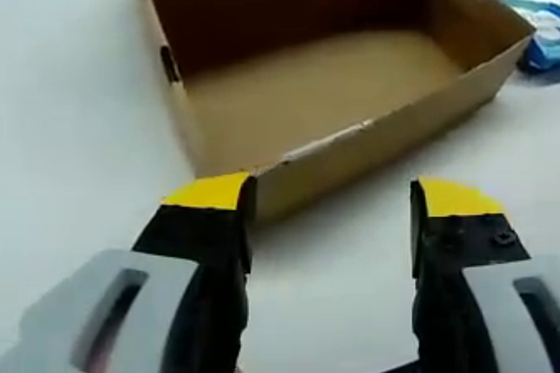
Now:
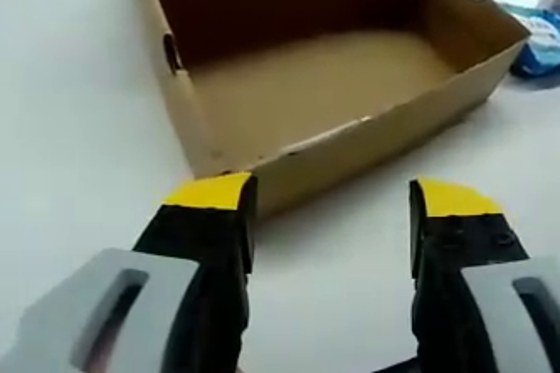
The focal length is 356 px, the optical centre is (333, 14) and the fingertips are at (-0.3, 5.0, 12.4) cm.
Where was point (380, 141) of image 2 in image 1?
[383, 143]
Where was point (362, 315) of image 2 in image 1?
[365, 317]
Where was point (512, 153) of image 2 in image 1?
[519, 150]
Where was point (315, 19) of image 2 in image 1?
[317, 21]
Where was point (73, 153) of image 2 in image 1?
[76, 161]
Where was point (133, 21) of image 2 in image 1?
[134, 30]
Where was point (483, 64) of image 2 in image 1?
[488, 63]
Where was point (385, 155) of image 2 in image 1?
[390, 155]
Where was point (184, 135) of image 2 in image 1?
[184, 139]
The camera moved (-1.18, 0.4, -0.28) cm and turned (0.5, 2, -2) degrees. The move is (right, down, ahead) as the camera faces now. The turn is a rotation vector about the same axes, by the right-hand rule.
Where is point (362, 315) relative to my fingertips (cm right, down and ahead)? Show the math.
Same point in image 1: (365, 317)
Lens distortion: too large to triangulate
Depth ≈ 15.6 cm
Right of the camera ≈ 1.7 cm
Down from the camera ≈ 18.0 cm
From the fingertips = (right, down, depth) − fingertips = (1.7, 18.0, 15.6) − (-0.3, 5.0, 12.4) = (2.0, 13.0, 3.2) cm
Between the fingers? no
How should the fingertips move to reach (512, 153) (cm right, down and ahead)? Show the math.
Same point in image 1: (519, 150)
Lens distortion: significant, but it mostly cancels in the depth
Without the rotation = (519, 150) rotated by (-0.5, -2, 2) degrees = (499, 157)
Parallax in x = 499 − 512 = -13 px
Pixels from centre = 499 − 333 = 166 px
Depth = (focal length × move right − pixels from centre × move ahead) / parallax = (356 × (-1.18) − 166 × (-0.28)) / (-13) = (-420.08 − (-46.48)) / (-13) = -373.6 / (-13) = 28.7 cm
Right of the camera ≈ 16.8 cm
Down from the camera ≈ 13.2 cm
From the fingertips = (right, down, depth) − fingertips = (16.8, 13.2, 28.7) − (-0.3, 5.0, 12.4) = (17.1, 8.2, 16.3) cm
Between the fingers? no
